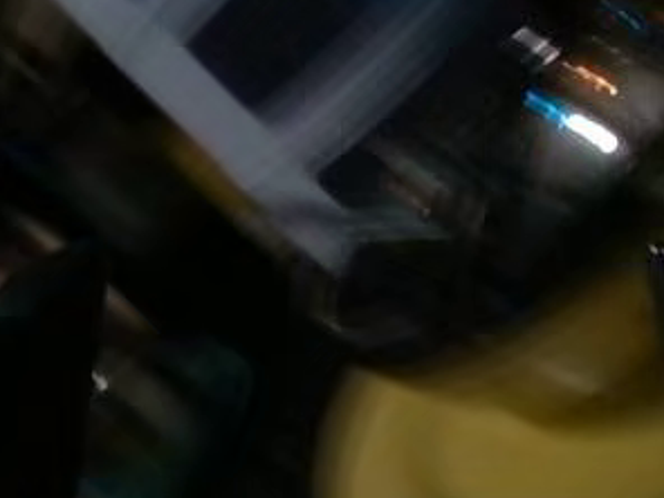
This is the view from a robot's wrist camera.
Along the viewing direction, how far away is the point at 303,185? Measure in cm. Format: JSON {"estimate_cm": 47.3}
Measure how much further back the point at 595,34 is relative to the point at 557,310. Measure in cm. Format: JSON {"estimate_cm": 5.2}
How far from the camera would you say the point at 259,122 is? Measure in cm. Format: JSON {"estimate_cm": 46.4}
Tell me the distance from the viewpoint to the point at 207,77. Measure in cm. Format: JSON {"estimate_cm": 46.0}
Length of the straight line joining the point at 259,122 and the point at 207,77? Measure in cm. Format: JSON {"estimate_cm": 3.5}
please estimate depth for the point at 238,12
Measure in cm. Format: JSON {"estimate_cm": 44.5}
